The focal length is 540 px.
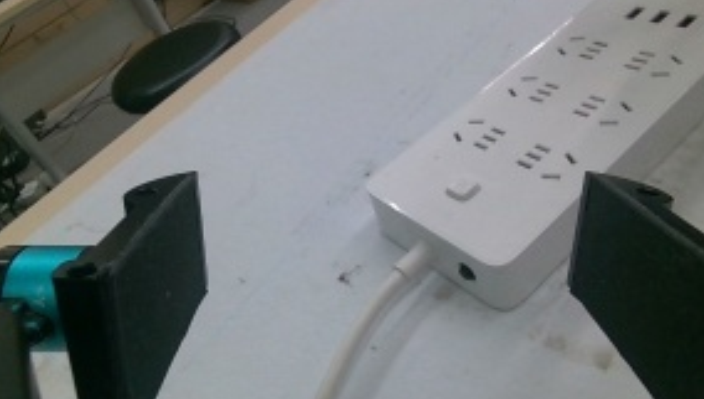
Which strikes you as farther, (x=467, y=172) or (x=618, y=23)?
(x=618, y=23)

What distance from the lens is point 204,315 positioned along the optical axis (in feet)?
0.898

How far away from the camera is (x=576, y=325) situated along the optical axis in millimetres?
213

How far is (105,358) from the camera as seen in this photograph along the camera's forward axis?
70mm

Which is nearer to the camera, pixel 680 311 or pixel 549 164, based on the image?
pixel 680 311

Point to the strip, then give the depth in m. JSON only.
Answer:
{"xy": [571, 115], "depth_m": 0.257}

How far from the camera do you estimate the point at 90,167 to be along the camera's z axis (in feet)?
1.420

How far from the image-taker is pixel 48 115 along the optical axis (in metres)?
2.216

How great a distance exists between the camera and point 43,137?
2.070m

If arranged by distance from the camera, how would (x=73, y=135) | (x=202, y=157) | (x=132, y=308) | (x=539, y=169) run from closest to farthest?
(x=132, y=308)
(x=539, y=169)
(x=202, y=157)
(x=73, y=135)

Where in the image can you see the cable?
(348, 348)

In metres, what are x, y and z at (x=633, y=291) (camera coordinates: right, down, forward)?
(0.046, 0.015, 0.089)

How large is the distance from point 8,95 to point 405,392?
5.885 feet

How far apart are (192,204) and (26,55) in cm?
187.0

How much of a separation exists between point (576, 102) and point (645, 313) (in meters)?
0.198

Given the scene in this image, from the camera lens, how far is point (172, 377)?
9.90 inches

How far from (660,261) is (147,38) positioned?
2013 mm

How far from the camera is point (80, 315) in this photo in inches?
2.71

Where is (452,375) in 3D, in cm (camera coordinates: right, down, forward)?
(4.0, 7.0, 21.3)
